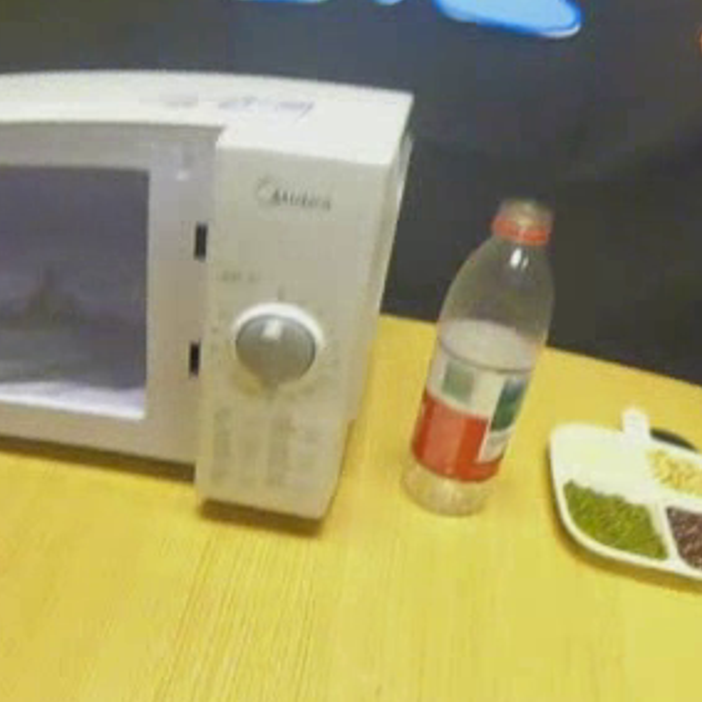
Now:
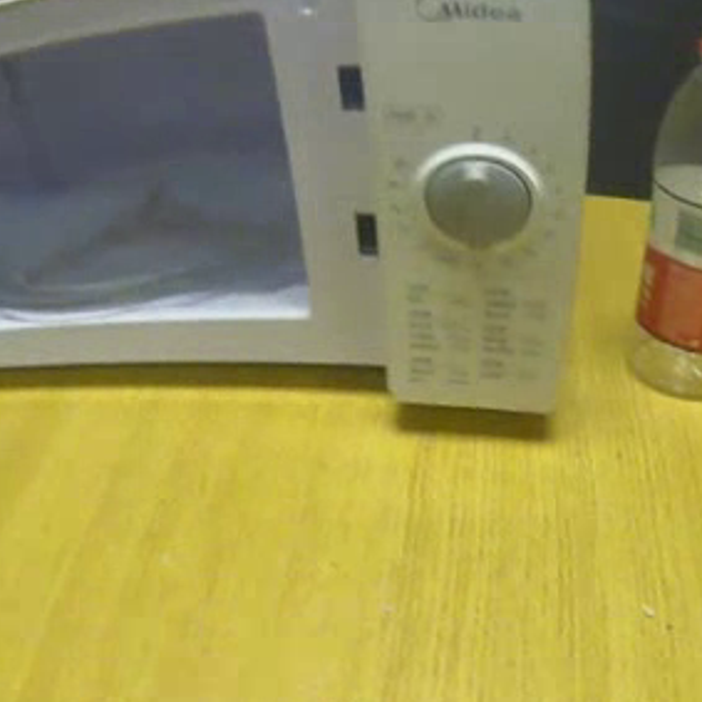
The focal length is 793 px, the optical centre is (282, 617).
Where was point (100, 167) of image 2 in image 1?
[7, 269]
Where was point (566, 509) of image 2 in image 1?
[317, 593]
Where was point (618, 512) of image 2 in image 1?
[356, 597]
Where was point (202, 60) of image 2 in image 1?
[102, 201]
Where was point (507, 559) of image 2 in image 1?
[257, 624]
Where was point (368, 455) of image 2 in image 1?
[172, 533]
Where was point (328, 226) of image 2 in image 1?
[168, 348]
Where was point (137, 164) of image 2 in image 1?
[37, 273]
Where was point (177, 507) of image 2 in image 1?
[15, 556]
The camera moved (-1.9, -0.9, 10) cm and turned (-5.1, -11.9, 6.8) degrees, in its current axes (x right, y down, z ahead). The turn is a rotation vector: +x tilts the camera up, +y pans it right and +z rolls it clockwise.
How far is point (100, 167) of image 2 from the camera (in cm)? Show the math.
Match in image 1: (7, 269)
Lens distortion: too large to triangulate
Estimated depth ≈ 32.4 cm
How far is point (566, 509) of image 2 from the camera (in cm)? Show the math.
Match in image 1: (317, 593)
Lens distortion: too large to triangulate
Estimated depth ≈ 32.3 cm
